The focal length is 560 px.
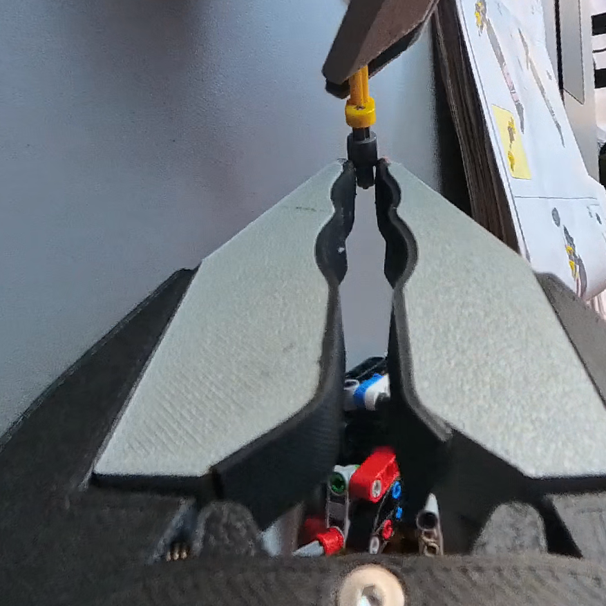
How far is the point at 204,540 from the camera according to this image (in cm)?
6.3

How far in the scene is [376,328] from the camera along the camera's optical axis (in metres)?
0.223

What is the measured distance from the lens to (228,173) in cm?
15.9

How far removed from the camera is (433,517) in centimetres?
18.5

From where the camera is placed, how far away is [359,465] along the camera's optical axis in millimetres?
193

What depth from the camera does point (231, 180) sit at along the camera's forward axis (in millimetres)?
160

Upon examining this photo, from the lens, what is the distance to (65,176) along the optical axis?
124mm

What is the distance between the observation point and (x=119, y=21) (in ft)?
0.426

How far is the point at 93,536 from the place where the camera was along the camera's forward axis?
0.066 metres

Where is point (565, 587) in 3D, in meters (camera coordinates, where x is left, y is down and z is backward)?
(-0.025, 0.026, -0.053)
